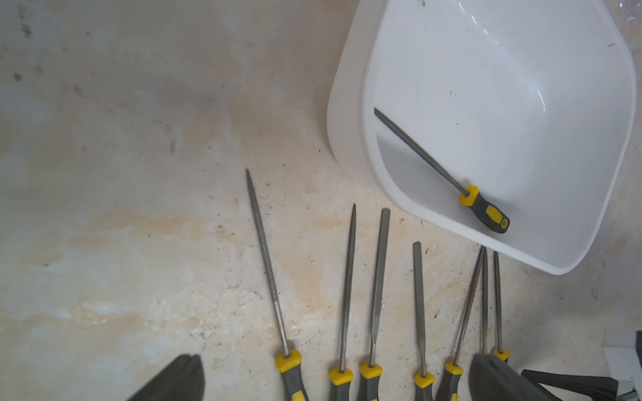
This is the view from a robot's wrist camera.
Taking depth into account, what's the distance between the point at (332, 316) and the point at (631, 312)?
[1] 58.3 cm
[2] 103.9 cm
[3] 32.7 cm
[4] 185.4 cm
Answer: 1
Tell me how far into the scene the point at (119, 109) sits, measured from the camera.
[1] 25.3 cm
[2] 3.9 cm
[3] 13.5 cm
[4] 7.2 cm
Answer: 3
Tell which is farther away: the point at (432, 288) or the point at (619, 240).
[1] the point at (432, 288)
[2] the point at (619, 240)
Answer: 2
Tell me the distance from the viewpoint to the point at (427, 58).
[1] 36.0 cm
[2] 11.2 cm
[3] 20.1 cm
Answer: 3
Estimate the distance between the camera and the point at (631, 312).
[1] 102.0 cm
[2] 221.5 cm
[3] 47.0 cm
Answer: 3
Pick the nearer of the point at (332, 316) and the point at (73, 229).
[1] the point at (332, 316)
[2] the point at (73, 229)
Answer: 2
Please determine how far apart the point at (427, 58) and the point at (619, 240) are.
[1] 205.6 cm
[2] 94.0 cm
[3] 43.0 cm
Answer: 3
